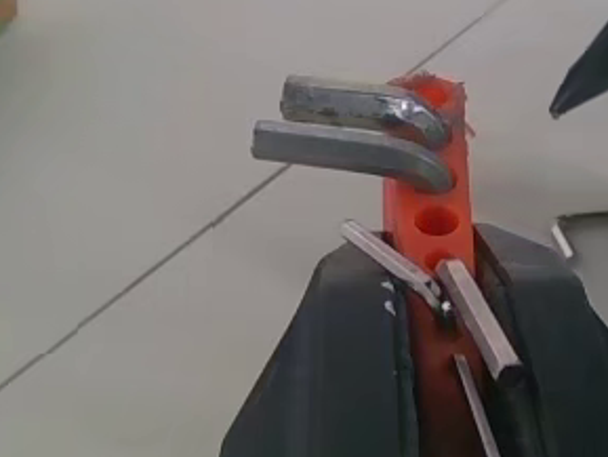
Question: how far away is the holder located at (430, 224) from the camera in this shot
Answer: 9.0 centimeters

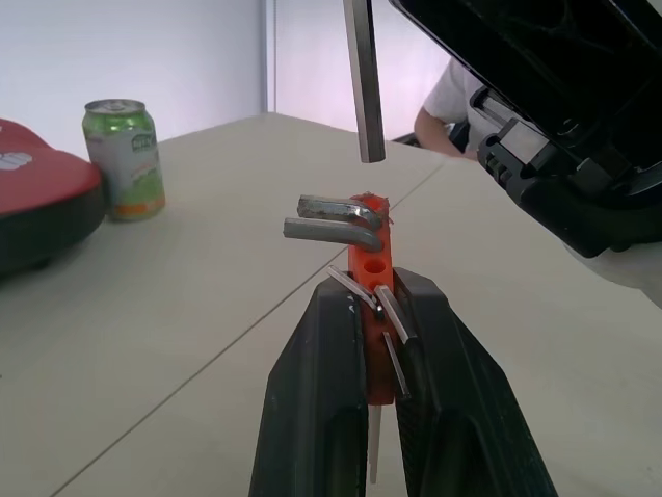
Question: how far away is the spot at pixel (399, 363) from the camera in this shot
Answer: 7.2 centimeters

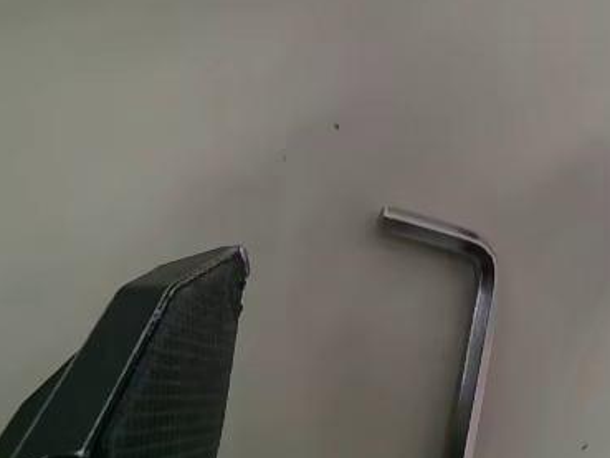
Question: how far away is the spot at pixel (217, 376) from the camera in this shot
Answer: 9.0 centimeters

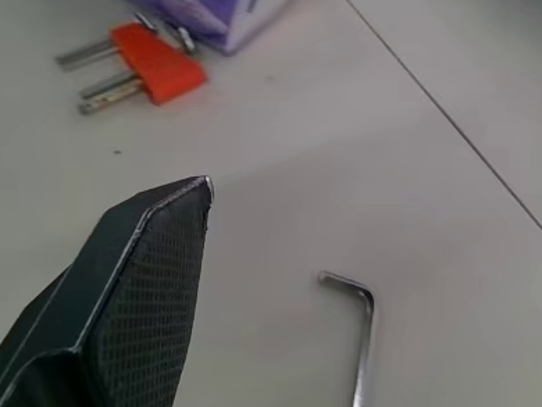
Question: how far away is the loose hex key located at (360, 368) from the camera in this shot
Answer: 21.2 centimeters

